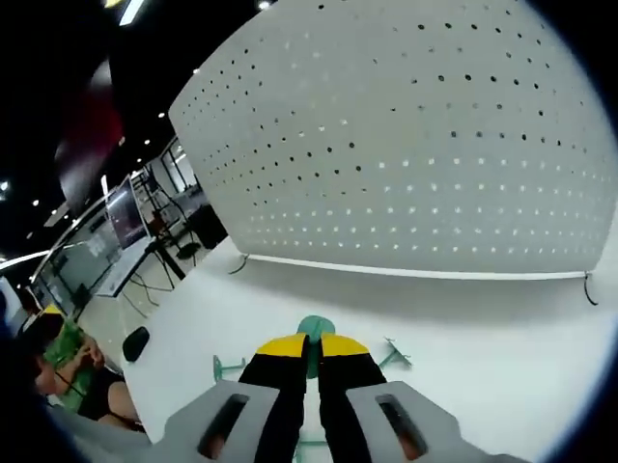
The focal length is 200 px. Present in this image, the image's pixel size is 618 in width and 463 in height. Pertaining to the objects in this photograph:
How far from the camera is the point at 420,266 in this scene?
0.237 m

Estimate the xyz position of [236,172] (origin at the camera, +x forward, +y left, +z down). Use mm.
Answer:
(290, 117, -103)

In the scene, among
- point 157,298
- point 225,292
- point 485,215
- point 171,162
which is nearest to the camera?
point 485,215

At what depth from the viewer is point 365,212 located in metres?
0.230

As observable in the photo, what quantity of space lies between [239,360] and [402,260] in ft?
0.833

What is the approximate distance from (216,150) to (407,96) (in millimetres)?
278

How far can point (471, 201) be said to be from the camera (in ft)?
0.508

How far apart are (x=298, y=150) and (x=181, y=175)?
601.2 centimetres

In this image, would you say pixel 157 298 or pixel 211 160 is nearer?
pixel 211 160

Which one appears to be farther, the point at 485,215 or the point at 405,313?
the point at 405,313

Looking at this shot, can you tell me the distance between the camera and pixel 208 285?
0.405 m

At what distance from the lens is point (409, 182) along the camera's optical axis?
18.1 centimetres

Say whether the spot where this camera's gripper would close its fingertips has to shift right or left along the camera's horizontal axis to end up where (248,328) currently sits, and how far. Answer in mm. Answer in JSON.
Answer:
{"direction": "left", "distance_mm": 105}

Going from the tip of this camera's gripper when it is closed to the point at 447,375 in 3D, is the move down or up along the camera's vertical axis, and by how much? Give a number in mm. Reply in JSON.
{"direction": "down", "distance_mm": 76}

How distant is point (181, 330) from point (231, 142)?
0.349 m

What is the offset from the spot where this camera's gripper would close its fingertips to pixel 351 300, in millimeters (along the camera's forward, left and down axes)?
(130, -42, 27)

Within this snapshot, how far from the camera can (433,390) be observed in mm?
125

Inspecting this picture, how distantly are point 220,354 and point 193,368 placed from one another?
0.058 metres

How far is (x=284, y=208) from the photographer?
0.290 m

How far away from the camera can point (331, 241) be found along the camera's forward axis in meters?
0.287

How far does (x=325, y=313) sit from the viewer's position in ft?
0.835

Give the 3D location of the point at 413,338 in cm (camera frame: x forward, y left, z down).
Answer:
(18.1, -10.9, 10.7)

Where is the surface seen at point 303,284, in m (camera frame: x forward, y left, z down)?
(0.316, 0.013, 0.072)

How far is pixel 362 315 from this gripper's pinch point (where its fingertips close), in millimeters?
122

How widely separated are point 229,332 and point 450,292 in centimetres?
31.8

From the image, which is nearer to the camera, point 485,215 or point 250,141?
point 485,215

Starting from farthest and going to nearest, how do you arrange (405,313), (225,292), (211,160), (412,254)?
(225,292), (211,160), (412,254), (405,313)
